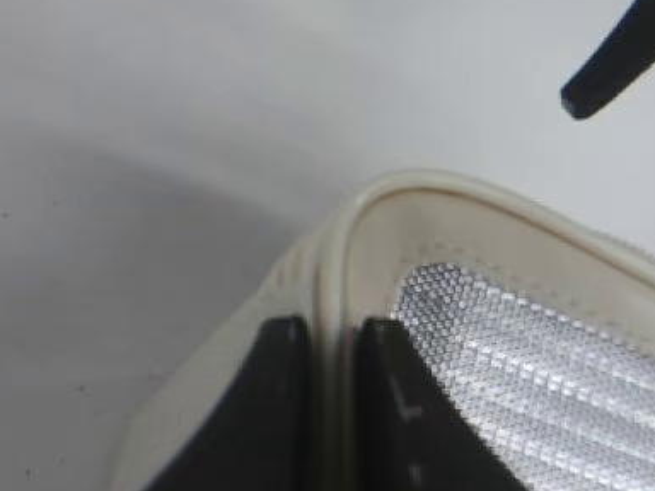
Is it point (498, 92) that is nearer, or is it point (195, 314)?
point (195, 314)

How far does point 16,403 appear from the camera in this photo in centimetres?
23.5

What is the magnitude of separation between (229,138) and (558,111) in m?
0.133

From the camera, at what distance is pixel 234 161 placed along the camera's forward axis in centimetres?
27.6

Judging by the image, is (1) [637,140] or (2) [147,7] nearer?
(2) [147,7]

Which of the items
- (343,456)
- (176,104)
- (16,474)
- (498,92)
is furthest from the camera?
(498,92)

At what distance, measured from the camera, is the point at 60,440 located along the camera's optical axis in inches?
9.29

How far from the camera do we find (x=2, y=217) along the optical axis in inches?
9.75

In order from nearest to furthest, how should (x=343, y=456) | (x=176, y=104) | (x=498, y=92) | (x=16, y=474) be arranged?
(x=343, y=456), (x=16, y=474), (x=176, y=104), (x=498, y=92)

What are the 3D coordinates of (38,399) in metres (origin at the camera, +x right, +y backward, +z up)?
(-0.080, -0.237, -0.042)

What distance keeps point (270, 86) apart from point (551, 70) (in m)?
0.118

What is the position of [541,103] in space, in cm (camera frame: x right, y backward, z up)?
(8.3, -32.4, 5.5)

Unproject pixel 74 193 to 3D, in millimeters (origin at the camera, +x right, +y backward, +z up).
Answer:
(-78, -256, 16)

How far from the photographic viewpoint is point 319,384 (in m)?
0.108

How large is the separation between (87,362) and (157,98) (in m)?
0.088

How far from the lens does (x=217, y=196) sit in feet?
0.888

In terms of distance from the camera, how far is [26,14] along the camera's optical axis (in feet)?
0.879

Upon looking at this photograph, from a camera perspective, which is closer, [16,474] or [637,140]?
[16,474]

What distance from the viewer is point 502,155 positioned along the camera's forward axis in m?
0.311

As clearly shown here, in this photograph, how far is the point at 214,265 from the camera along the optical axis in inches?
10.38

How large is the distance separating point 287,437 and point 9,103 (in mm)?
204

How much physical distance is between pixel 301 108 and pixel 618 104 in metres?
0.134

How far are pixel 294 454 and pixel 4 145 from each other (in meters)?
0.197
